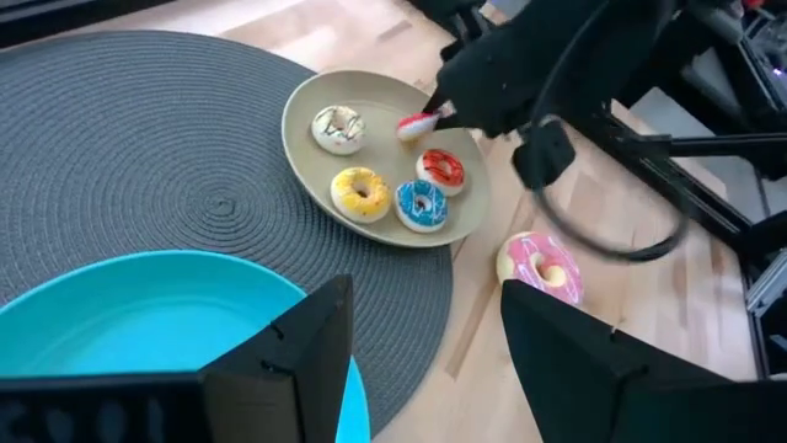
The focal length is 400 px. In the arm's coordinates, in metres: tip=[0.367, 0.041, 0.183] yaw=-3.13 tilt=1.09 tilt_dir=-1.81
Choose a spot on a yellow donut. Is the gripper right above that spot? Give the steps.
Yellow donut: pixel (360, 191)
Spot straight below the gripper: (291, 426)
Gap right in the picture ~ 0.021 m
Gap up in the picture ~ 0.170 m
Picture right, in the arm's axes = (cos(yaw), sin(yaw)) = (cos(-3.13), sin(-3.13)) = (-1.000, -0.012)
Picture up, in the arm's axes = (-sin(yaw), cos(yaw)) = (0.012, -1.000)
Move = gap right * picture right + gap up * picture up = 0.021 * (-1.000, -0.012) + 0.170 * (0.012, -1.000) = (-0.019, -0.170) m
Target = tip + move = (0.367, 0.041) + (-0.019, -0.170) = (0.348, -0.129) m
Distance to move = sqrt((-0.019)**2 + (-0.170)**2) = 0.171 m
Lined up (within 0.02 m)? 0.171 >= 0.02, so no
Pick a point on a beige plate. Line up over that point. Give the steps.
Beige plate: pixel (368, 117)
Spot straight below the gripper: (291, 426)
Gap right in the picture ~ 0.023 m
Gap up in the picture ~ 0.277 m
Picture right, in the arm's axes = (cos(yaw), sin(yaw)) = (cos(-3.13), sin(-3.13)) = (-1.000, -0.012)
Picture up, in the arm's axes = (-sin(yaw), cos(yaw)) = (0.012, -1.000)
Move = gap right * picture right + gap up * picture up = 0.023 * (-1.000, -0.012) + 0.277 * (0.012, -1.000) = (-0.020, -0.277) m
Target = tip + move = (0.367, 0.041) + (-0.020, -0.277) = (0.347, -0.236) m
Distance to move = sqrt((-0.020)**2 + (-0.277)**2) = 0.278 m
Already lined up (within 0.02 m)? 0.278 >= 0.02, so no
